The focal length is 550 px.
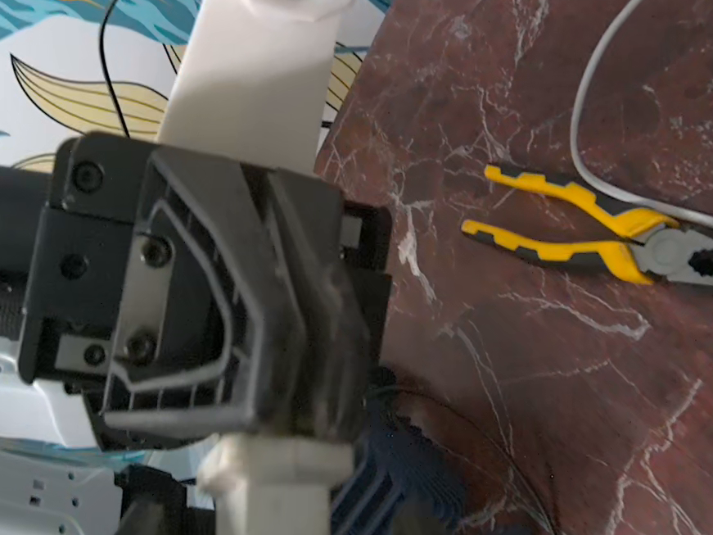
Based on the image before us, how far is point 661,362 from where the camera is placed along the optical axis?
0.285 metres

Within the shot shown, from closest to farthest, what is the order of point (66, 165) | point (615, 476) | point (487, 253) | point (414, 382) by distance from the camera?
point (66, 165)
point (615, 476)
point (487, 253)
point (414, 382)

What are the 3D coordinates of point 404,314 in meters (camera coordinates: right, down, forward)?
(0.033, 0.031, 0.438)

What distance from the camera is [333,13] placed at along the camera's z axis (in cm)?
14.5

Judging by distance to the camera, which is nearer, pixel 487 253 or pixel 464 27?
pixel 487 253

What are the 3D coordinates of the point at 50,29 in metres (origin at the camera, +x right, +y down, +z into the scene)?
(-0.318, -0.229, 0.513)

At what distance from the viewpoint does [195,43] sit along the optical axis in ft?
0.460

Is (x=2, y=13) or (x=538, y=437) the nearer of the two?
(x=538, y=437)

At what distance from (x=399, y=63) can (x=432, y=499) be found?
1.266 feet

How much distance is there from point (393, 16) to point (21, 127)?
1.367 feet

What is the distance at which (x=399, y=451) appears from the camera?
303 millimetres

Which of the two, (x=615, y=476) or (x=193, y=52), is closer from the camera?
(x=193, y=52)

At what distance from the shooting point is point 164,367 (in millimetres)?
122

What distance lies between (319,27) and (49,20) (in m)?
0.506

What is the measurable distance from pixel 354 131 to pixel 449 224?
0.199 m

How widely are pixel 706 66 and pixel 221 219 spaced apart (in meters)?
0.294

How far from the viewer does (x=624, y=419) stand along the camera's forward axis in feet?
0.958

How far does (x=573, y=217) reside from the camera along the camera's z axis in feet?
1.115

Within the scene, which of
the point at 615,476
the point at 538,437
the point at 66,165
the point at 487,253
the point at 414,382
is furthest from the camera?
the point at 414,382

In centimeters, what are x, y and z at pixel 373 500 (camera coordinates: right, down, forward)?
(0.5, 10.1, 27.5)

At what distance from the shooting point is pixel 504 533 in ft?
0.984

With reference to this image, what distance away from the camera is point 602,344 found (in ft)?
1.016

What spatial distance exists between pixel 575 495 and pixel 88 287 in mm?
258
